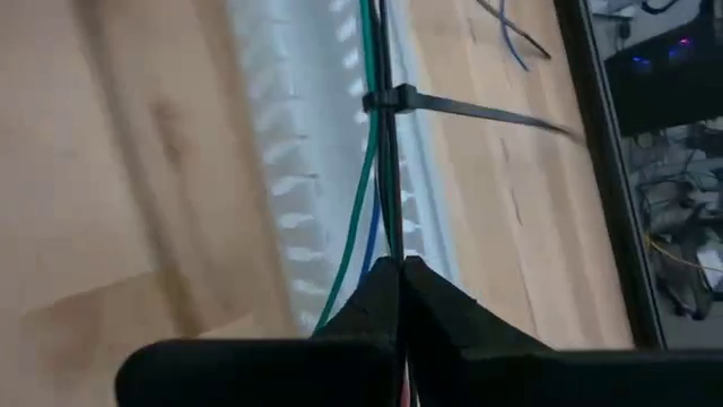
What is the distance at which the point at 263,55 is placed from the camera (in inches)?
6.90

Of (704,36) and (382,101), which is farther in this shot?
(704,36)

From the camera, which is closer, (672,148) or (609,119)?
(609,119)

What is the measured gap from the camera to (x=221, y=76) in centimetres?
16.5

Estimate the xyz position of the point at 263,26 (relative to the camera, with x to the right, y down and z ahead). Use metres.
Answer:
(-0.048, -0.086, 0.176)

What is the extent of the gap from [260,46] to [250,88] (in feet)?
0.073

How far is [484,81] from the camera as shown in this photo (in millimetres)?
269

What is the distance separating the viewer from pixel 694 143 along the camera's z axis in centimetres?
205.9

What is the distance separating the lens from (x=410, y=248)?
0.690 feet

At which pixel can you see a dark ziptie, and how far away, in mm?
(386, 100), 111 mm

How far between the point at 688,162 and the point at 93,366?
9.193ft

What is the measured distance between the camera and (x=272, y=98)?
6.93 inches

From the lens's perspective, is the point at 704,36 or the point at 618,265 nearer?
the point at 618,265

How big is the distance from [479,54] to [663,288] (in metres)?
2.692

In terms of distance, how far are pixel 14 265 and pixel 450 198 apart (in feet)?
0.692

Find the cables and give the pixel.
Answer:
(383, 170)

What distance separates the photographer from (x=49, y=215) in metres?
0.128

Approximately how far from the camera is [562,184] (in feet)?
1.028

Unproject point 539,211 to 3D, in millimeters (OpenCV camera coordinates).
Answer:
(141, 6, 291)
